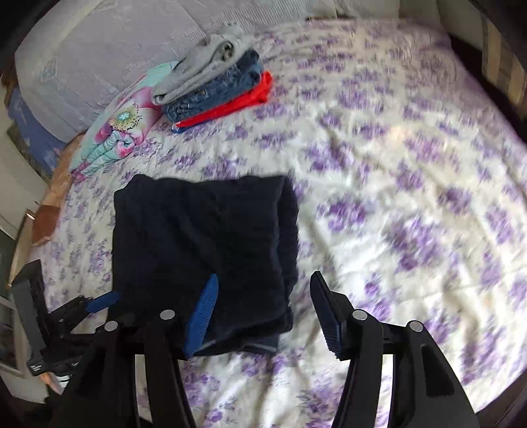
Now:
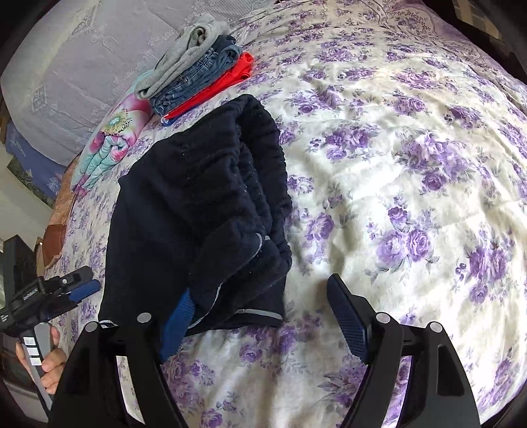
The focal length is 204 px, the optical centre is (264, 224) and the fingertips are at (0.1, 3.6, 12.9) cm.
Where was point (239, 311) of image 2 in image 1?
[245, 345]
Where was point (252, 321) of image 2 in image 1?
[253, 351]
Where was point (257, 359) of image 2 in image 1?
[255, 375]
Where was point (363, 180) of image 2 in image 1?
[353, 256]
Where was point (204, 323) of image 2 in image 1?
[213, 349]
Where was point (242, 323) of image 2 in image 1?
[245, 350]
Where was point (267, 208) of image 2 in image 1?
[282, 279]
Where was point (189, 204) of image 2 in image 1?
[221, 258]
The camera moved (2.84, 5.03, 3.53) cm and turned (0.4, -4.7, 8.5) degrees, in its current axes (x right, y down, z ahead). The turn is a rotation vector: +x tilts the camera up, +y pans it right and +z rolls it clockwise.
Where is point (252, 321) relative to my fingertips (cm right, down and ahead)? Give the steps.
Match in image 1: (253, 351)
Lens distortion: too large to triangulate
Depth ≈ 11.1 cm
Right of the camera ≈ -0.7 cm
Down from the camera ≈ 5.8 cm
Offset = (right, down, depth) − fingertips = (-0.7, 5.8, 11.1) − (0.1, 3.6, 12.9) = (-0.8, 2.2, -1.8) cm
Between the fingers? maybe
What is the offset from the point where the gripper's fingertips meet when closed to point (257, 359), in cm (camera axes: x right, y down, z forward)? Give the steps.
Match in image 1: (255, 375)
Lens distortion: too large to triangulate
Depth ≈ 11.1 cm
Right of the camera ≈ -0.5 cm
Down from the camera ≈ 8.8 cm
Offset = (right, down, depth) − fingertips = (-0.5, 8.8, 11.1) − (0.1, 3.6, 12.9) = (-0.6, 5.2, -1.8) cm
Between the fingers? no
